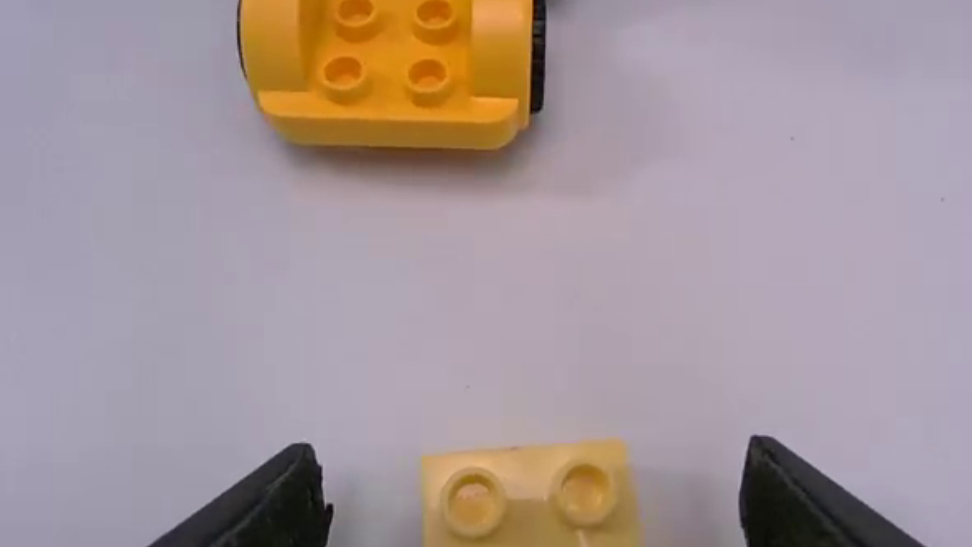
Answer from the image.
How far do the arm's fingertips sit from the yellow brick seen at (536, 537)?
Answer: approximately 0.9 cm
